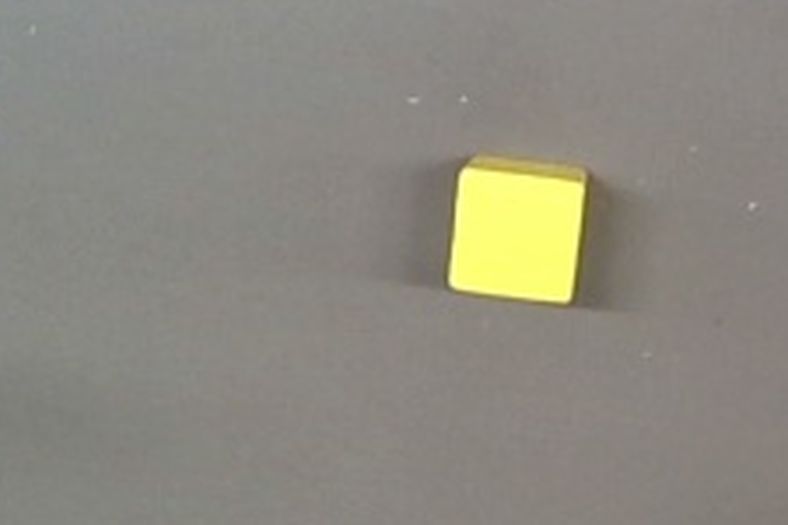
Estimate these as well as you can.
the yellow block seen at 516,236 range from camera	54 centimeters
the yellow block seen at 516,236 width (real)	5 centimeters
